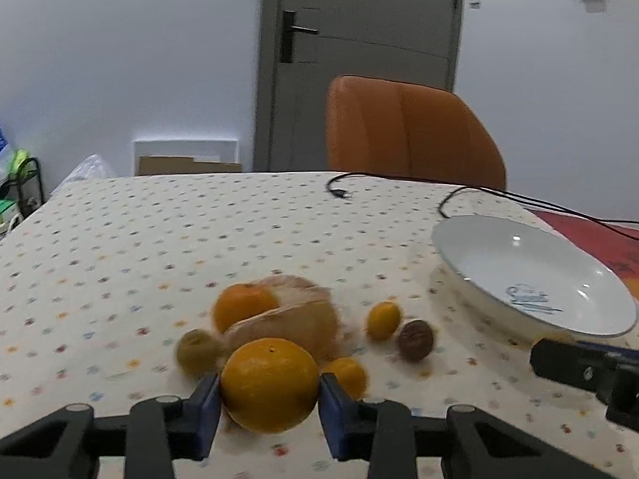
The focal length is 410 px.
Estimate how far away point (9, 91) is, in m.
1.437
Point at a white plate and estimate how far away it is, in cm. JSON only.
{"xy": [535, 273], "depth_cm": 35.7}
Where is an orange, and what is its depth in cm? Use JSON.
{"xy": [271, 378], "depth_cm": 13.7}
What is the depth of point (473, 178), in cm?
79.2
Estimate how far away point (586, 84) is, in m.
0.827
